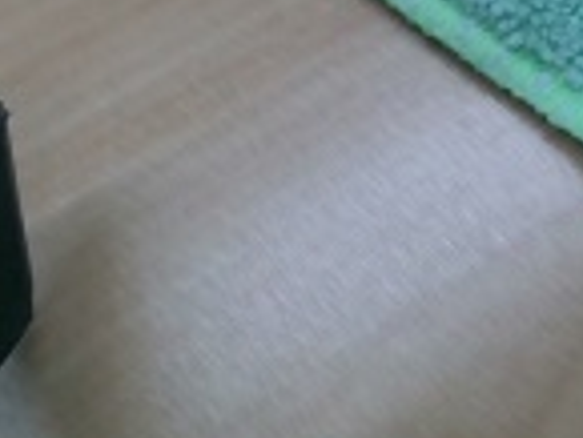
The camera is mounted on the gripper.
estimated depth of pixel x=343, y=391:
3.8 in
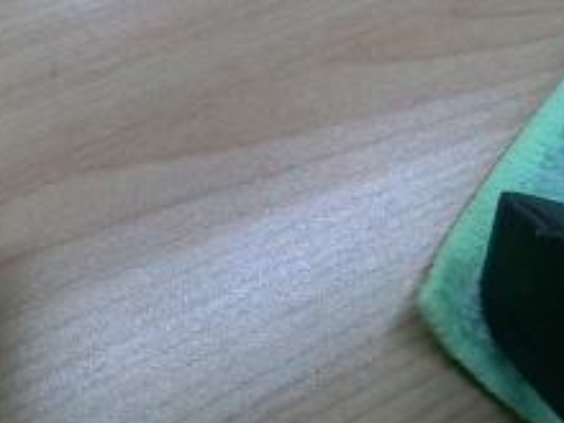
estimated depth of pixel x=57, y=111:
4.4 in
